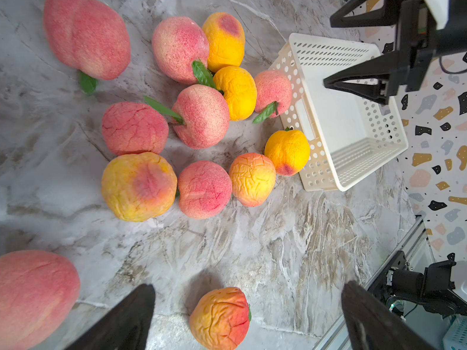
### If we only count the gripper's forward direction, how far is the pink-red peach at 205,183 from the fingertips? Report lengths in cm.
13.2 centimetres.

### Required end-effector translation to the pink peach at 181,45? Report lengths in cm.
Left: 7.7 centimetres, then up: 11.5 centimetres, then forward: 21.1 centimetres.

### Relative to the gripper, how far over to the left or right is the pink-red peach at 205,183? Report lengths in cm.
Left: 4.7 centimetres.

